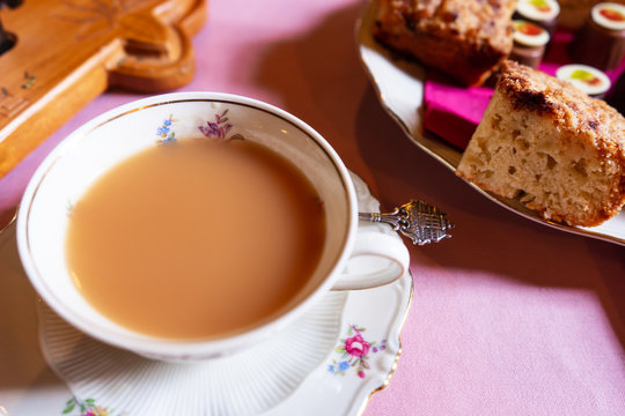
The camera depth at the silver teaspoon is 24.2 cm.
The vector from the cup of tea near [193, 224] to the silver teaspoon near [414, 222] has a length of 7.5 cm.
The distance between the lens and the cup of tea is 22.2 cm.
